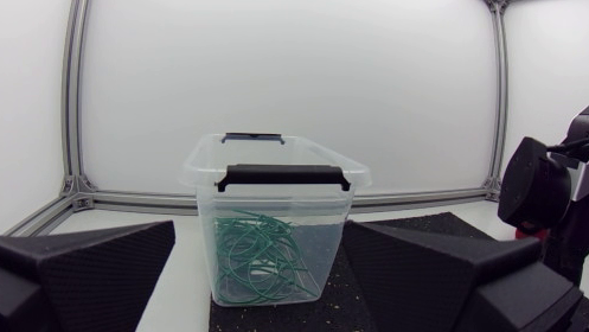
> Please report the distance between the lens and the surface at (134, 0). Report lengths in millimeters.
467 millimetres.
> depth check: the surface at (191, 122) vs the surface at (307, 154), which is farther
The surface at (191, 122).
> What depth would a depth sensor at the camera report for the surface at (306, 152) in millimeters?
449 millimetres.
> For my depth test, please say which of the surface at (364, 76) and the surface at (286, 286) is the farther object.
The surface at (364, 76).
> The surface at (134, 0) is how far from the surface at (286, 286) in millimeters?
671 millimetres.
